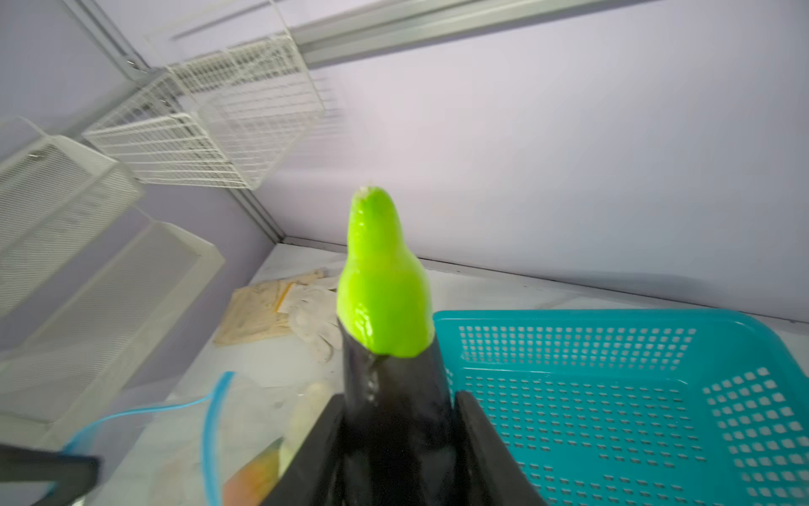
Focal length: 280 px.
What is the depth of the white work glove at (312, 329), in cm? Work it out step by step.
Actual size ≈ 14.8 cm
Edge pixels: (307, 285), (317, 361)
Apparent size = √((317 − 307)² + (361 − 285)²) = 77 px
Distance = focal length × actual size / apparent size = 280 × 14.8 / 77 = 53.8 cm
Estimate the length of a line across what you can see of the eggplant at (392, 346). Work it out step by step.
Actual size ≈ 2.5 cm
Edge pixels: (343, 349), (438, 345)
Apparent size = √((438 − 343)² + (349 − 345)²) = 95 px
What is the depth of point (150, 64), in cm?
49.1
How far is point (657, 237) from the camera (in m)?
0.347
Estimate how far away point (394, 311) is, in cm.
7.1
